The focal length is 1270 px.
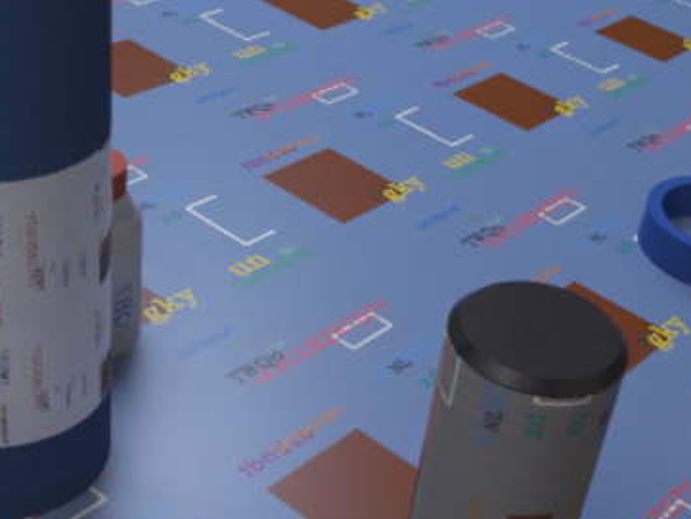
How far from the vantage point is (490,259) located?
0.707 meters

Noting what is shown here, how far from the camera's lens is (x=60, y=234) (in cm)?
44.7

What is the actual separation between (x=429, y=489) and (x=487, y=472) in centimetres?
3.4

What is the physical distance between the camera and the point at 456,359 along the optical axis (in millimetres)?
438

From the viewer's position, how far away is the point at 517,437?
43.3 cm

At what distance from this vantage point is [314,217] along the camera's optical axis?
2.370 ft

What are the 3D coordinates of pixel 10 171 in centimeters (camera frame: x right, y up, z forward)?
(-10.8, 2.8, 42.2)

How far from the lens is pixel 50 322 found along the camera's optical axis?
0.464 metres

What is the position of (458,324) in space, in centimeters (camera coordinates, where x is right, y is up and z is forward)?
(4.0, -2.3, 44.4)

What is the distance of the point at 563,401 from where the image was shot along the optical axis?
0.424m

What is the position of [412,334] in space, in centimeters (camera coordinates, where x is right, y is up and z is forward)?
(3.4, -3.8, 64.1)

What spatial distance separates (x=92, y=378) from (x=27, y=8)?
0.159m

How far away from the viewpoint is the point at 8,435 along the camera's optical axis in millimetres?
483

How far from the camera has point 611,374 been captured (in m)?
0.432
